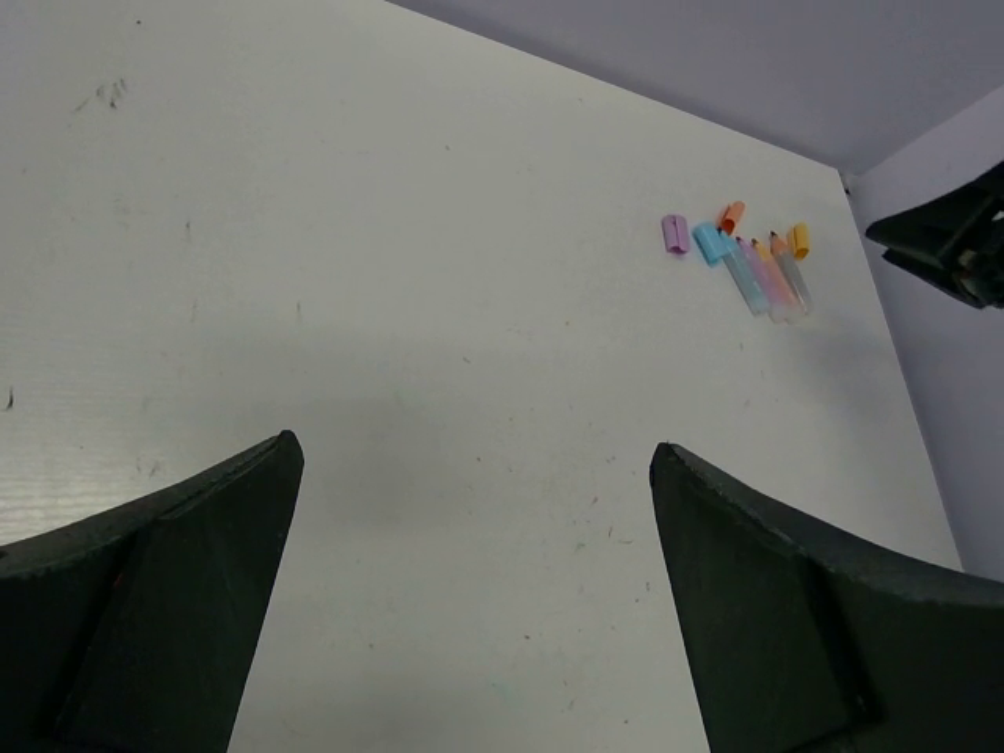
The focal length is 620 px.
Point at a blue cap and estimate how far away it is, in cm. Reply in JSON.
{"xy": [706, 234], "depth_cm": 63.6}
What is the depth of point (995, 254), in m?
0.42
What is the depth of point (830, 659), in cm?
6.9
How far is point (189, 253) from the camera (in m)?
0.39
